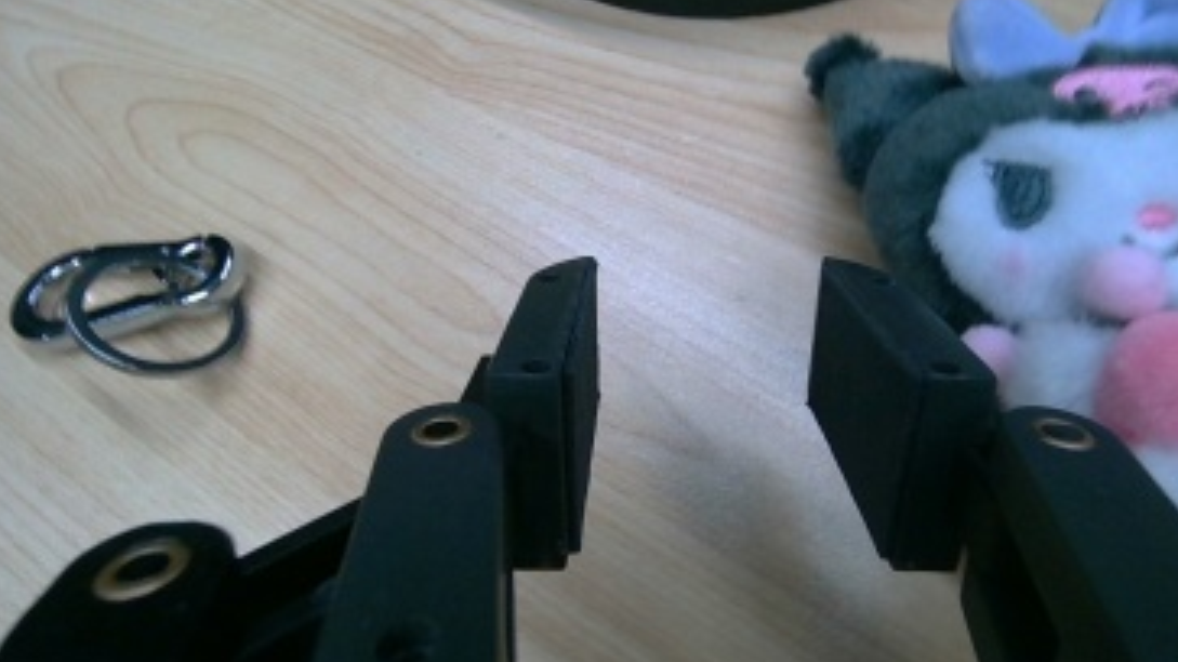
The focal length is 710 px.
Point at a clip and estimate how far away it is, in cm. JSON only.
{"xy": [196, 267], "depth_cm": 14.4}
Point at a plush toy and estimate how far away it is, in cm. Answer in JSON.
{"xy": [1092, 170], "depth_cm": 10.0}
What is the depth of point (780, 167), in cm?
16.0
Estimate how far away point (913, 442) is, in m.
0.073
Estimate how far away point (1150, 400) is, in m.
0.080
